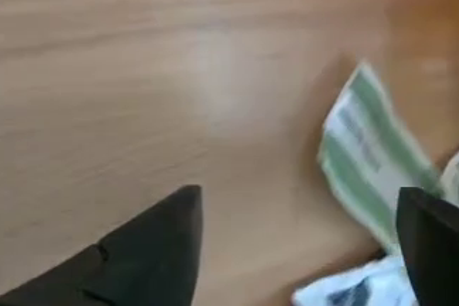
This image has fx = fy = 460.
How far sideways must you move the gripper to be aligned with the green-and-white strip at (363, 153)? (in millimetres) Answer: 21 right
How far must you still advance to be level with the green-and-white strip at (363, 153)? (in millimetres) Just the number. Answer: 29
